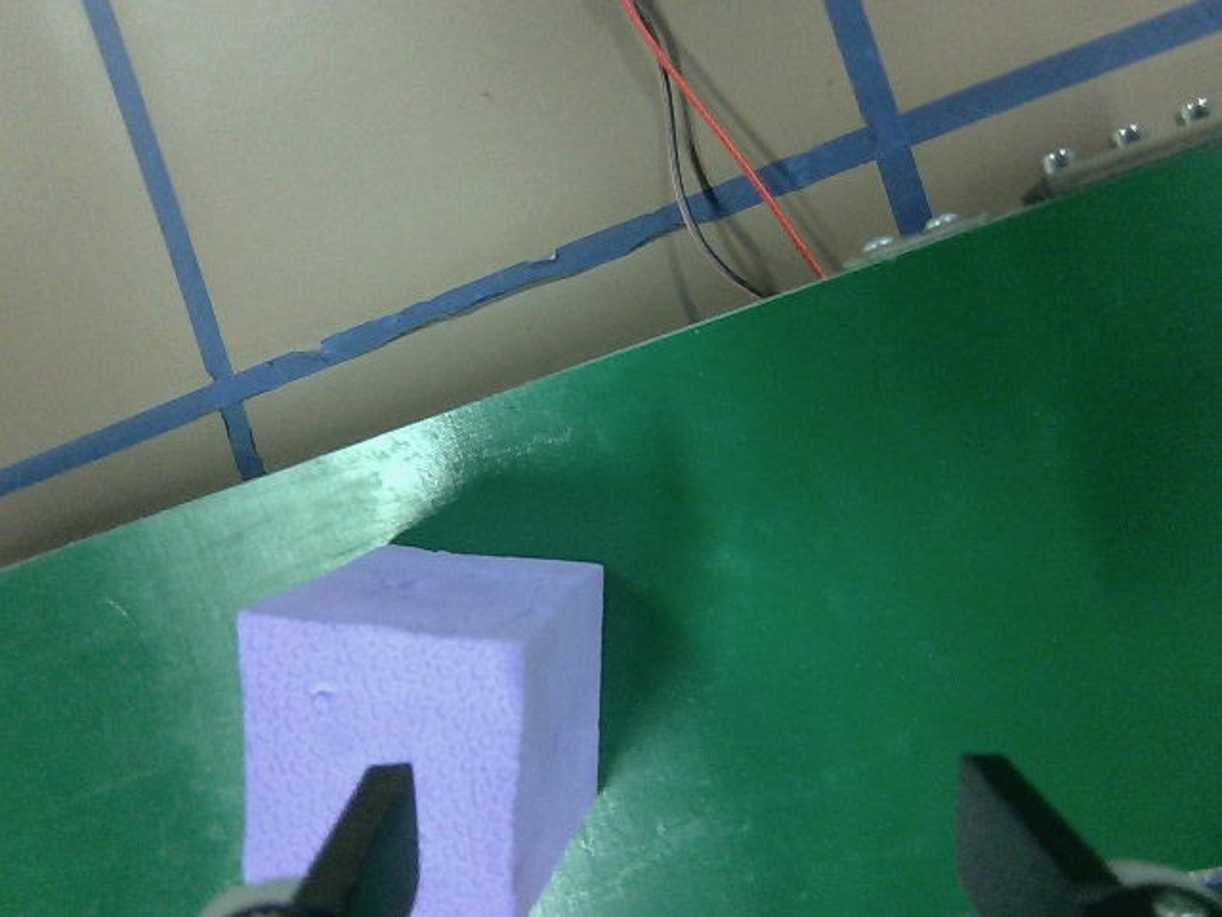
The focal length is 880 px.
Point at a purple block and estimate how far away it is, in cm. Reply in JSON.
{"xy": [451, 663], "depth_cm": 17.0}
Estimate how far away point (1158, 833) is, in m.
0.19
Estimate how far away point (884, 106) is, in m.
0.26
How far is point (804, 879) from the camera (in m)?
0.21
